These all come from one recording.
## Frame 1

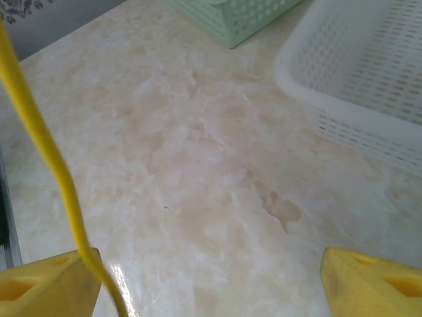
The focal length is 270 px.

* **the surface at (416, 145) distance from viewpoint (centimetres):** 17.1
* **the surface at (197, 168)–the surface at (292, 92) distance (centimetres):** 14.7
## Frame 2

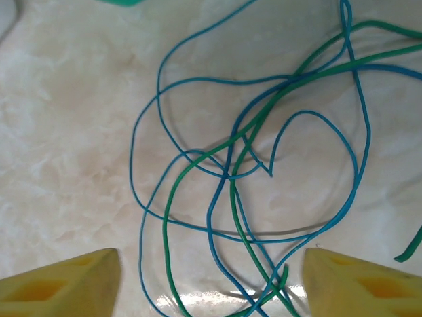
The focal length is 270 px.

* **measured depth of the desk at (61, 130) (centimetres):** 21.6
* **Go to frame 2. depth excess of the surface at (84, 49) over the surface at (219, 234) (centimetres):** 2.7
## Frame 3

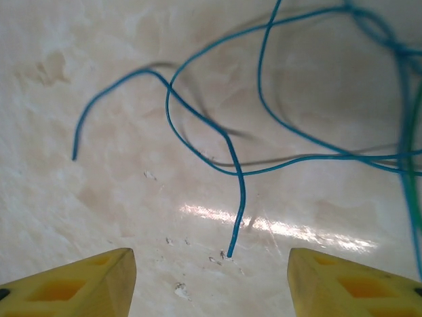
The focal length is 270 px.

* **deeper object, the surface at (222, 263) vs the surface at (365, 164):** surface at (222, 263)
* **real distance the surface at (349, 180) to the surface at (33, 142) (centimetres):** 27.8
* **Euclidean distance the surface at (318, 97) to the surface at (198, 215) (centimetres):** 10.8
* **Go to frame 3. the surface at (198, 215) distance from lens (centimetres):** 18.8
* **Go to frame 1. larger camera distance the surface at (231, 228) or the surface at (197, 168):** surface at (197, 168)
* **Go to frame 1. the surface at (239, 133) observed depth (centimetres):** 32.7
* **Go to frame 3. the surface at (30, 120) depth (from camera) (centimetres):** 25.6
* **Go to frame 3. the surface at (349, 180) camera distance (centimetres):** 14.0
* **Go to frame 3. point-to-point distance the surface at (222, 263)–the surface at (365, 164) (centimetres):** 11.3
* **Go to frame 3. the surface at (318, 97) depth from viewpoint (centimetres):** 13.9
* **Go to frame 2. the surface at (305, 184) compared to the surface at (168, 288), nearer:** surface at (305, 184)
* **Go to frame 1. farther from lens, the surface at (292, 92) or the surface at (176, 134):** surface at (176, 134)
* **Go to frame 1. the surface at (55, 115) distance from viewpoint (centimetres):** 41.3
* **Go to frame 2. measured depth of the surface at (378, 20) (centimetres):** 14.5
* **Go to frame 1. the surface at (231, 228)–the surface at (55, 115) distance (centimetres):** 32.9
